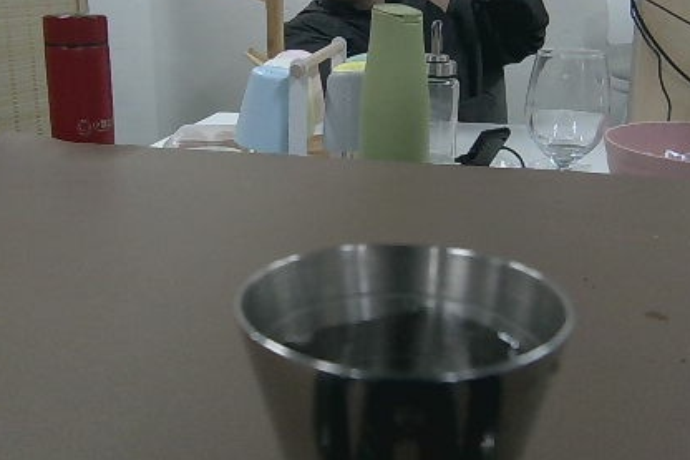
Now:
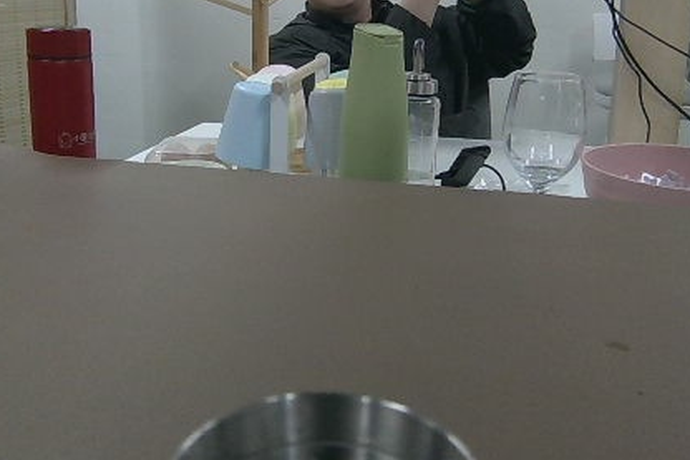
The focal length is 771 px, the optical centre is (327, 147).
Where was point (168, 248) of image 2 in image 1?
[193, 228]
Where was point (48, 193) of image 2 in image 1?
[70, 178]
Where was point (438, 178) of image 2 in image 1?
[458, 161]
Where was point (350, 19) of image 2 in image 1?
[363, 5]
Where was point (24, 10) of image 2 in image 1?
[36, 4]
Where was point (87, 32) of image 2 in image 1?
[103, 18]
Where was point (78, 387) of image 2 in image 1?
[112, 363]
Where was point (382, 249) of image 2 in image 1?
[409, 227]
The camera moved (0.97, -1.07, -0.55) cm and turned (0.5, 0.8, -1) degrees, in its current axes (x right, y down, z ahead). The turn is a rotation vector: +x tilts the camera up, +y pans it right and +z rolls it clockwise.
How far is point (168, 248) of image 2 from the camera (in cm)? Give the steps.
In image 1: (193, 228)
Lens distortion: small
Without the rotation = (193, 228) rotated by (-0.5, -0.8, 1) degrees = (180, 233)
Disparity in y = 233 - 248 = -15 px
Pixels from centre = 233 - 147 = 86 px
Depth = (focal length * move down - pixels from centre * move ahead) / disparity = (771 * (-1.07) - 86 * (-0.55)) / (-15) = (-824.97 - (-47.3)) / (-15) = -777.67 / (-15) = 51.8 cm
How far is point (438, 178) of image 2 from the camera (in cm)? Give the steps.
In image 1: (458, 161)
Lens distortion: small
Without the rotation = (458, 161) rotated by (-0.5, -0.8, 1) degrees = (447, 170)
Disparity in x = 447 - 438 = 9 px, too small to triangulate
Depth by eye: about 102.6 cm
